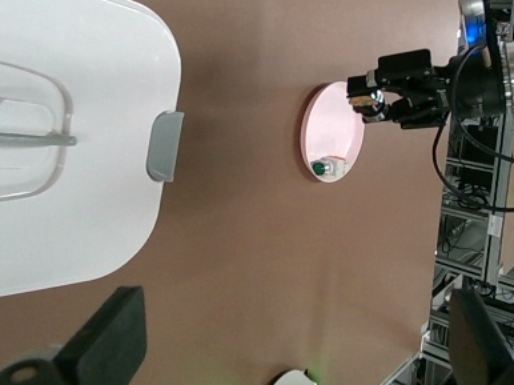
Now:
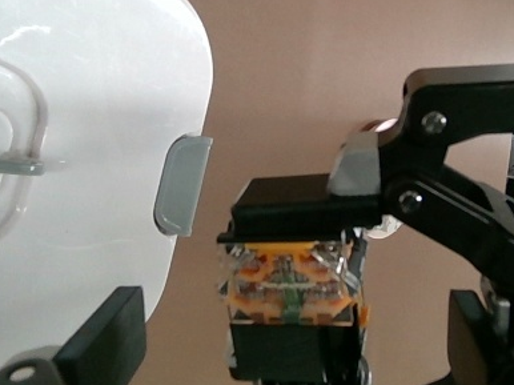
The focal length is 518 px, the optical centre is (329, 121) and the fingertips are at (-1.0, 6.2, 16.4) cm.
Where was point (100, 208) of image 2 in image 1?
[111, 165]
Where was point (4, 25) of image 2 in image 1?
[42, 51]
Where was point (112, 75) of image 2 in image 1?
[112, 75]
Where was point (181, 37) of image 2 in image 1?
[157, 44]
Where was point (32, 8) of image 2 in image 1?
[57, 37]
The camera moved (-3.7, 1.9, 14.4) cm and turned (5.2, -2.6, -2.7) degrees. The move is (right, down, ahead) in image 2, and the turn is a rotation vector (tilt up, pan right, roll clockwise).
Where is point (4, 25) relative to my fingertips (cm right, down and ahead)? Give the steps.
In image 1: (42, 51)
Lens distortion: small
Without the rotation = (42, 51) rotated by (-5.2, 2.6, 2.7) degrees = (77, 87)
Disparity in x = 77 − 4 = 73 px
Pixels from centre = 77 − 329 = -252 px
Depth = (focal length × move right − pixels from centre × move ahead) ÷ disparity = (518 × (-3.7) − (-252) × 14.4) ÷ 73 = (-1916.6 − (-3628.8)) ÷ 73 = 1712.2 ÷ 73 = 23.5 cm
Right of the camera = (x − centre x) × depth ÷ focal length = (4 − 329) × 23.5 ÷ 518 = -14.7 cm
Down from the camera = (y − centre y) × depth ÷ focal length = (25 − 121) × 23.5 ÷ 518 = -4.4 cm
From the fingertips = (right, down, depth) − fingertips = (-14.7, -4.4, 23.5) − (-1.0, 6.2, 16.4) = (-13.7, -10.6, 7.1) cm
Is that point where the fingertips would close? no
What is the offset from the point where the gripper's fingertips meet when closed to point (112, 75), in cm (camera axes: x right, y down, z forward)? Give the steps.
In image 1: (112, 75)
Lens distortion: small
Without the rotation = (112, 75) rotated by (-5.2, 2.6, 2.7) degrees = (141, 113)
Disparity in y = 113 − 75 = 38 px
Pixels from centre = 113 − 121 = -8 px
Depth = (focal length × move down − pixels from centre × move ahead) ÷ disparity = (518 × 1.9 − (-8) × 14.4) ÷ 38 = (984.2 − (-115.2)) ÷ 38 = 1099.4 ÷ 38 = 28.9 cm
Right of the camera = (x − centre x) × depth ÷ focal length = (112 − 329) × 28.9 ÷ 518 = -12.1 cm
Down from the camera = (y − centre y) × depth ÷ focal length = (75 − 121) × 28.9 ÷ 518 = -2.6 cm
From the fingertips = (right, down, depth) − fingertips = (-12.1, -2.6, 28.9) − (-1.0, 6.2, 16.4) = (-11.1, -8.8, 12.5) cm
Is that point where the fingertips would close? no
